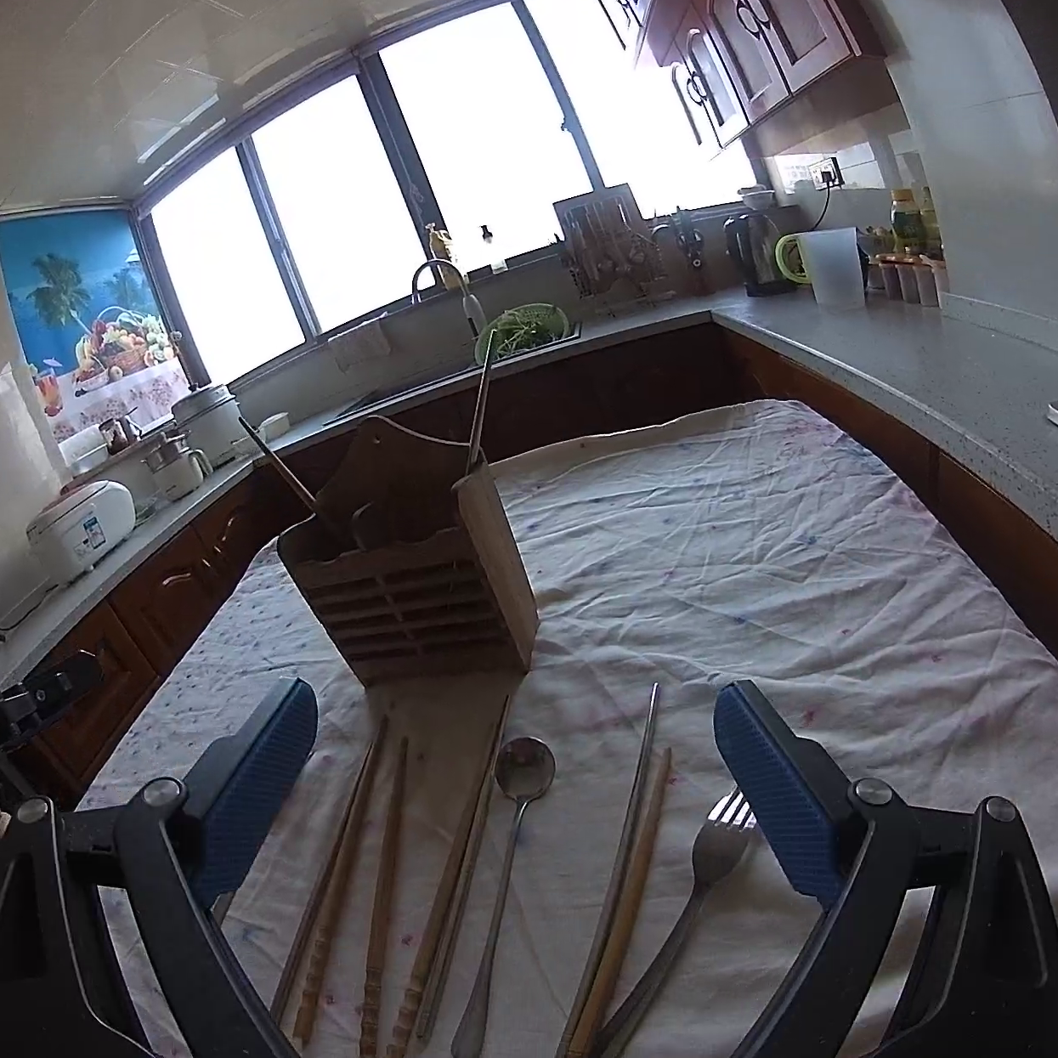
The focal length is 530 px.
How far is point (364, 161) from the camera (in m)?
1.685
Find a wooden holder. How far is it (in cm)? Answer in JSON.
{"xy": [431, 591], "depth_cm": 33.5}
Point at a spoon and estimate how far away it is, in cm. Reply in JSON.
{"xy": [525, 764], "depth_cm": 26.3}
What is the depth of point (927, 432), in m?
0.364
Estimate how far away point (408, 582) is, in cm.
33.4
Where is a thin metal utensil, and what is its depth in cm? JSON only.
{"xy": [648, 733], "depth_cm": 27.0}
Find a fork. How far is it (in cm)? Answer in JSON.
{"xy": [728, 829], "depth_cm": 19.0}
